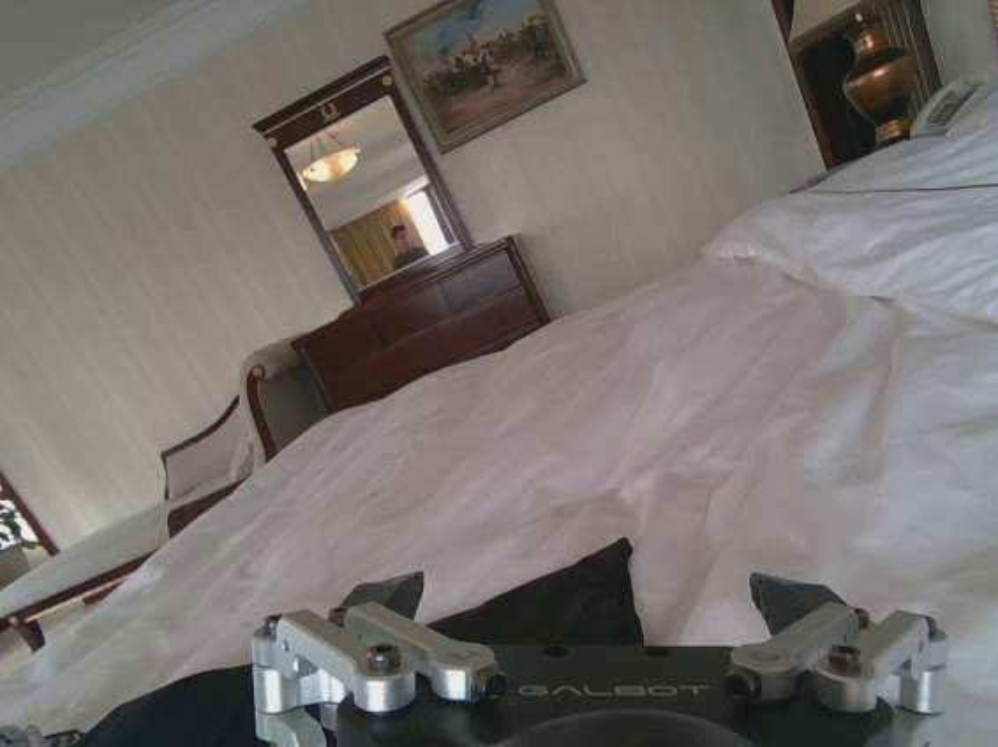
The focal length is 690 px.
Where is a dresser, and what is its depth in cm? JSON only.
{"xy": [417, 325], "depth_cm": 324.5}
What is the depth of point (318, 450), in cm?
146.4
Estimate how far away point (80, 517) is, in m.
4.030
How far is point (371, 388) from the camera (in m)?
3.326
